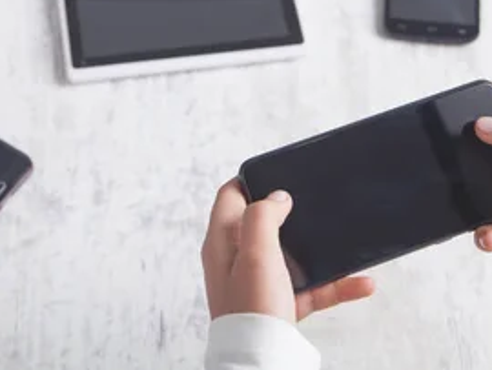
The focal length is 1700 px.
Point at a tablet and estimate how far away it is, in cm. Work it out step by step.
Pixel: (175, 10)
Endpoints: (61, 20), (296, 0)
Size in pixels = √((296 - 61)² + (20 - 0)²) = 236 px
Real size ≈ 16.5 cm
Depth = focal length · real size / size in pixels = 1700 · 16.5 / 236 = 118.9 cm
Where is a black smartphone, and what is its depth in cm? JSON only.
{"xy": [390, 185], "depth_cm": 109.4}
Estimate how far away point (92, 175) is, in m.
1.145
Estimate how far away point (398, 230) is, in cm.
108.4
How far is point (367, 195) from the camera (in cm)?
109.1
